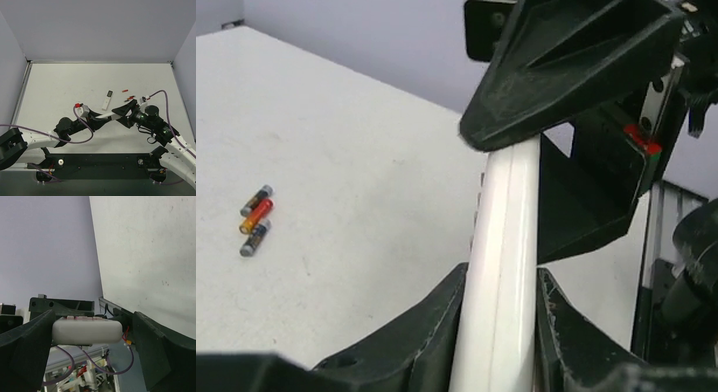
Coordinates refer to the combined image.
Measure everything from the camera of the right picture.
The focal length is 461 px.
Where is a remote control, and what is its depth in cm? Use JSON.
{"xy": [503, 229], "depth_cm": 11.6}
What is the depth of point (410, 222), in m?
0.48
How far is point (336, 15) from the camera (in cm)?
71.5
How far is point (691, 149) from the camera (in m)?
0.68
